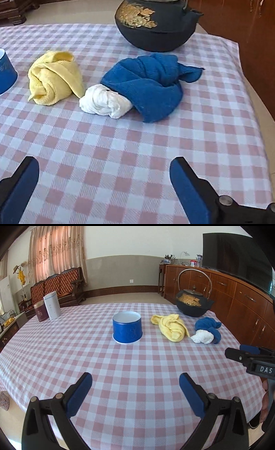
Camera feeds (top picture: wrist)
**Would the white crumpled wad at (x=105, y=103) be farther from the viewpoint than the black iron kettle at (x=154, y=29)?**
nope

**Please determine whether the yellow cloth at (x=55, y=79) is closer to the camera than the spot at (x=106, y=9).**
yep

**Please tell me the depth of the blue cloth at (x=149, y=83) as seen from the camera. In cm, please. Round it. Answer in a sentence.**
It's roughly 22cm from the lens.

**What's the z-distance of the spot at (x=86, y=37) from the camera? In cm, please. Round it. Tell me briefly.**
Approximately 38cm.

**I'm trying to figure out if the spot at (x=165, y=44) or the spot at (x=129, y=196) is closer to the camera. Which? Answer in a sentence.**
The spot at (x=129, y=196) is in front.

